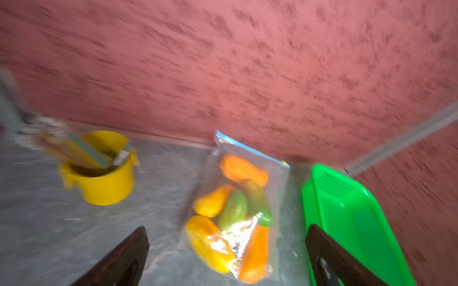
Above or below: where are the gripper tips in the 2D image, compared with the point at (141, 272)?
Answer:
Above
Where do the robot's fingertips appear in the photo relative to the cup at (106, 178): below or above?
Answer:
Below
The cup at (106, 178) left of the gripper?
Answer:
Yes
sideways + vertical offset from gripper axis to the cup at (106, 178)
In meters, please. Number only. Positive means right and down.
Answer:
-0.201, 0.084
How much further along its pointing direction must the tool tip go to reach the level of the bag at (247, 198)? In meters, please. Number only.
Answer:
0.226
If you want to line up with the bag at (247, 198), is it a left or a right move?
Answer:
right
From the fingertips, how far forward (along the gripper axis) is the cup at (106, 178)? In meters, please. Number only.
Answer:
0.150
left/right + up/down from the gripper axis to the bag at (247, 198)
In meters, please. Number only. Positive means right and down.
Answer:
0.050, 0.200
